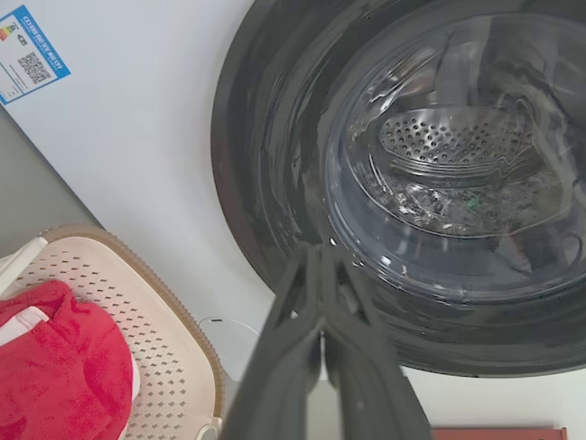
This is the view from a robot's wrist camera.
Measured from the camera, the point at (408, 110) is 37.0cm away.
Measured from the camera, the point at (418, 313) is 45.8cm away.
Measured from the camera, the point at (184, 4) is 31.3cm away.
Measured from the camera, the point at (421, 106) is 36.5cm away.
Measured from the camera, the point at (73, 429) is 36.1cm away.
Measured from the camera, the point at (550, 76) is 32.3cm away.
